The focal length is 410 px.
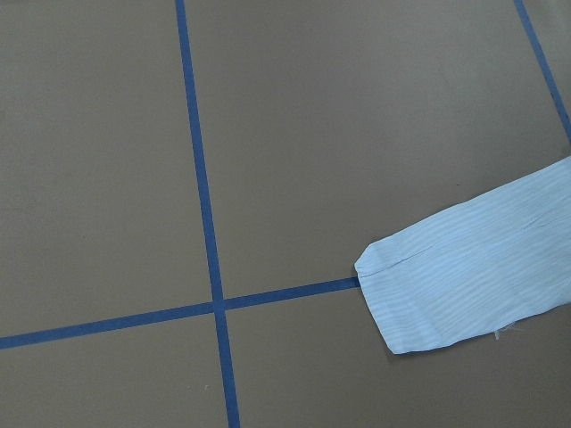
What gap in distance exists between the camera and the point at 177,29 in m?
0.46

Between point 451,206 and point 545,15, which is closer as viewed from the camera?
point 451,206

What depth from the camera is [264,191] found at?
416 mm

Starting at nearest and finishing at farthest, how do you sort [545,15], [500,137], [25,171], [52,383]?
[52,383] < [25,171] < [500,137] < [545,15]

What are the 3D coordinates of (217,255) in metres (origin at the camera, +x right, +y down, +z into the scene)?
(-0.066, 0.037, 0.396)

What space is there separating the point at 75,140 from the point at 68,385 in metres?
0.23

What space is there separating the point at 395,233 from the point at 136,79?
314mm

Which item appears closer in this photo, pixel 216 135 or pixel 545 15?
pixel 216 135

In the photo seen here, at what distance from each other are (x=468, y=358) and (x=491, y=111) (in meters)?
0.26

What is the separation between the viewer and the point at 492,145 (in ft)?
1.45

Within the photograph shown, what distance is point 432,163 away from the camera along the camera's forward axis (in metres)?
0.43

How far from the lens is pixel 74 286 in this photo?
382mm

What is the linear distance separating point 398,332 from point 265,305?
12.6 centimetres

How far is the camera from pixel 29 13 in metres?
0.45

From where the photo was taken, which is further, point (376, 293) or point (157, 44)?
point (157, 44)

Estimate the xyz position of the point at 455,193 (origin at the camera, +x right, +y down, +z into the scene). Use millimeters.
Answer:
(174, -24, 427)

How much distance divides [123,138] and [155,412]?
262mm

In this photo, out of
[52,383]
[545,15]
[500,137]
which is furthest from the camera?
[545,15]

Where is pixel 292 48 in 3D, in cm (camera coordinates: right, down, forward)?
(0.7, -18.6, 46.1)

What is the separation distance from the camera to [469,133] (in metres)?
0.45

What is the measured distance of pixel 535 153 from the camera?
0.44m

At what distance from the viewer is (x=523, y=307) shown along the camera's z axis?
15.67 inches

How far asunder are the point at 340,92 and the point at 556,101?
0.800ft
